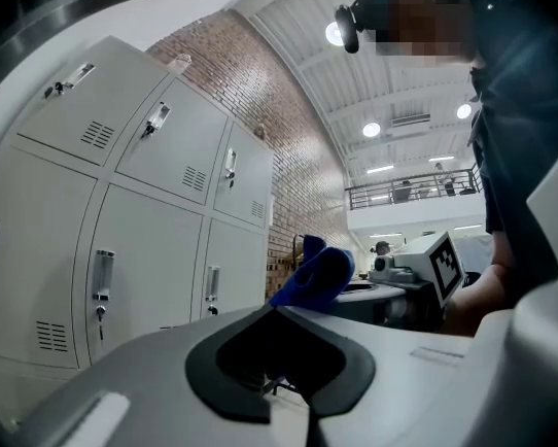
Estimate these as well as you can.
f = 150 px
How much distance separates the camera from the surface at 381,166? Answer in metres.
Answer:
4.799 metres
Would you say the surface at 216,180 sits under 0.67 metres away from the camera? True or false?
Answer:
true
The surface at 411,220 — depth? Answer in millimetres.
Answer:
3670 millimetres
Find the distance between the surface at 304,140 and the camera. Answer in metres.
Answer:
2.545 metres
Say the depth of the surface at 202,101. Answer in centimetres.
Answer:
46.5 centimetres
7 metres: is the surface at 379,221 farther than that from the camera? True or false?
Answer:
false
